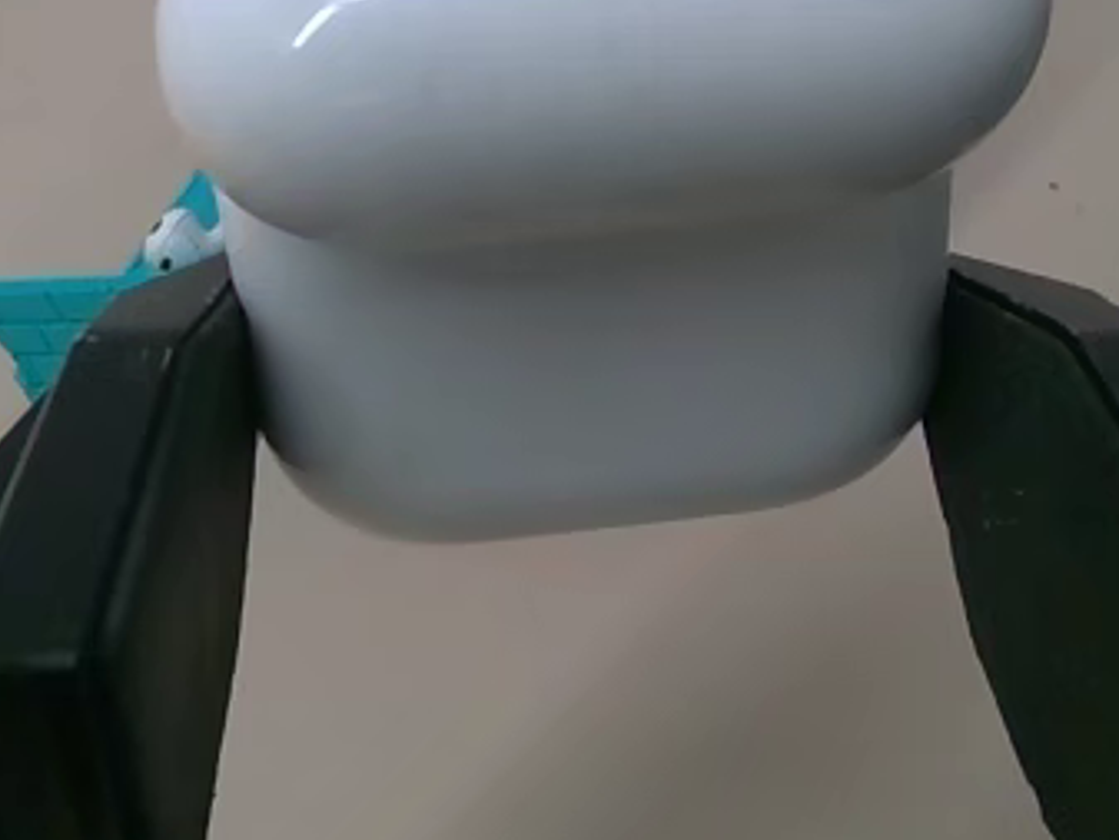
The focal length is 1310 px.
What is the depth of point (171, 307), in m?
0.09
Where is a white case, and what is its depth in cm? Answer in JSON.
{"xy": [609, 170], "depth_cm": 7.2}
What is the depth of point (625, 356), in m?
0.09
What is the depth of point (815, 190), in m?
0.07
